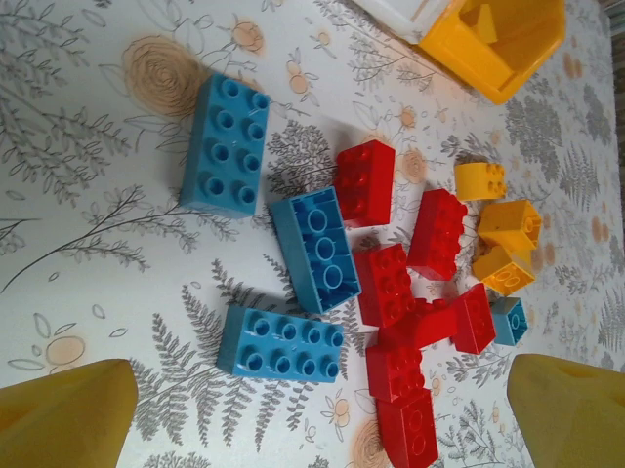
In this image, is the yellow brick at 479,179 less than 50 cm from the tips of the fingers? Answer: Yes
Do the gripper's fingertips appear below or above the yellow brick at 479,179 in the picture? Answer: In the picture, the gripper's fingertips are below the yellow brick at 479,179.
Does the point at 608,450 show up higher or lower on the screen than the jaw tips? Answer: The point at 608,450 is lower in the shot.
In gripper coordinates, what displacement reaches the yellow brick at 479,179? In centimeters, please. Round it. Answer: It's 14 cm right, 3 cm down and 24 cm forward in the gripper's frame.
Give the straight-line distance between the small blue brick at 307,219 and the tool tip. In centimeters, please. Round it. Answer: I estimate 12 cm.
